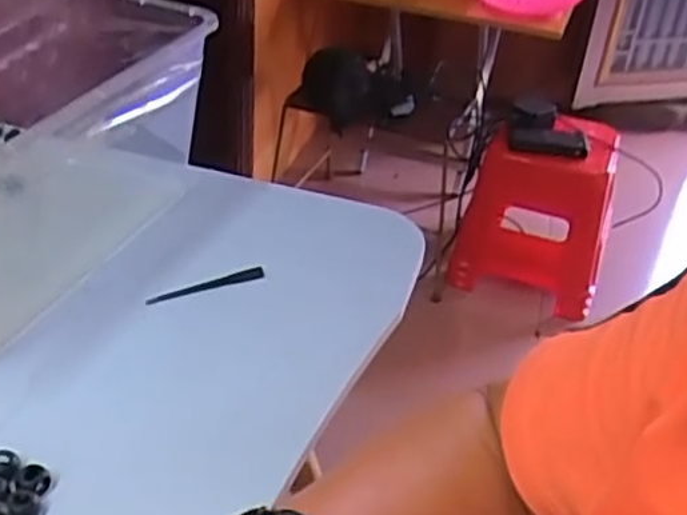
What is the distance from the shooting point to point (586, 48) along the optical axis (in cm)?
199.5

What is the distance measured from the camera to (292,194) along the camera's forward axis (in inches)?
27.33

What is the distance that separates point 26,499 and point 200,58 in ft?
1.102

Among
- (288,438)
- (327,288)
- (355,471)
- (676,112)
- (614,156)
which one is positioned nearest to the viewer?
(355,471)

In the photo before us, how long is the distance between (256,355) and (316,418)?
61 mm

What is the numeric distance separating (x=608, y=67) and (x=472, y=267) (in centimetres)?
75.1

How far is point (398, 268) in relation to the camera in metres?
0.629

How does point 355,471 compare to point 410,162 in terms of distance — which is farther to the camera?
point 410,162

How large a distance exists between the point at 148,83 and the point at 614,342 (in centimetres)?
36.2

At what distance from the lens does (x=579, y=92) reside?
2121mm

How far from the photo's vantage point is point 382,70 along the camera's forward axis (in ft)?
5.760

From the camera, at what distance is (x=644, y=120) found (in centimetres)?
224.8

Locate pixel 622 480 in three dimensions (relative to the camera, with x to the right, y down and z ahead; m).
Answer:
(0.092, 0.073, 0.270)

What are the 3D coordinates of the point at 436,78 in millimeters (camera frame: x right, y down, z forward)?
(181, -347, 1591)

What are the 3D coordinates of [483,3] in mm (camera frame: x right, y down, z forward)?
(272, -494, 1599)

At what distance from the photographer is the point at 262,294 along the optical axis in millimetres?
604

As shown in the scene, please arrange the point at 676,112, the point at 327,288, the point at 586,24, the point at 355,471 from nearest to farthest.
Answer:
the point at 355,471, the point at 327,288, the point at 586,24, the point at 676,112

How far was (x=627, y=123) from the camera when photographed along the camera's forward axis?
7.313 feet

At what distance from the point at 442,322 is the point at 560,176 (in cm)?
37.3

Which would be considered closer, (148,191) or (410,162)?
(148,191)

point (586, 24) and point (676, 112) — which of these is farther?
point (676, 112)

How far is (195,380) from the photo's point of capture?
562 millimetres

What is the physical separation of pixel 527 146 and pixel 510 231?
0.193 meters
